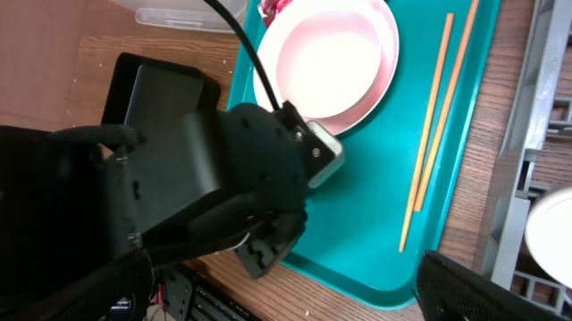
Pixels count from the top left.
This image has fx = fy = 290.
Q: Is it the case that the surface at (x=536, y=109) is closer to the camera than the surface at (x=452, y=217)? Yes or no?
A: Yes
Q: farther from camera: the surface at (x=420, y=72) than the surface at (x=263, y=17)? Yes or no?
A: No
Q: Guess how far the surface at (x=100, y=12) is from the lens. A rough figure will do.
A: I'd estimate 0.72 metres.
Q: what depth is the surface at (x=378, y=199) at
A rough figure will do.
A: The surface at (x=378, y=199) sits about 0.31 metres away.
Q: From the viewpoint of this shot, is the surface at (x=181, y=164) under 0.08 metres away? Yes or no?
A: No
